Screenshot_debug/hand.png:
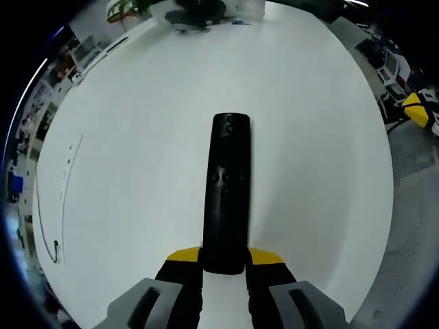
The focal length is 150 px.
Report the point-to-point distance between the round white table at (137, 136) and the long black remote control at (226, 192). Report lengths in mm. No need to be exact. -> 136
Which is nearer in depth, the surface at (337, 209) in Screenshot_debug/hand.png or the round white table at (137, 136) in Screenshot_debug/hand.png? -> surface at (337, 209) in Screenshot_debug/hand.png
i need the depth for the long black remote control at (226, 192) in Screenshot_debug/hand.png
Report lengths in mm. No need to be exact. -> 113
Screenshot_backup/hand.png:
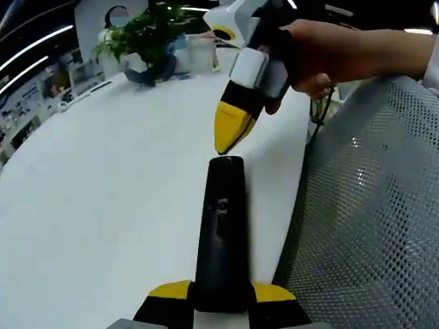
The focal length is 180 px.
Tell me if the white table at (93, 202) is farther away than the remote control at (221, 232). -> Yes.
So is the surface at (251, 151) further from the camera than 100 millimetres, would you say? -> Yes.
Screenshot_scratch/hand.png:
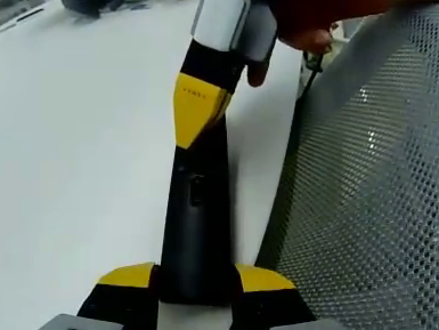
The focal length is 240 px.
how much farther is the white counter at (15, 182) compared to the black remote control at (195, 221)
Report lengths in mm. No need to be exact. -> 22
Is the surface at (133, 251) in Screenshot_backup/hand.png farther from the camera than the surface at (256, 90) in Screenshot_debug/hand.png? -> No.
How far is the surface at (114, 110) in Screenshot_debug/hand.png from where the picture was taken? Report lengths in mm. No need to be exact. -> 170
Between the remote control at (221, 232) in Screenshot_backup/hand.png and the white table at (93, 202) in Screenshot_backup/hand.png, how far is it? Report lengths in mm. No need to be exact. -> 169
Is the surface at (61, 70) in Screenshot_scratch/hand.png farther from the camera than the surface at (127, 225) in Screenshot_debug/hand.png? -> Yes.
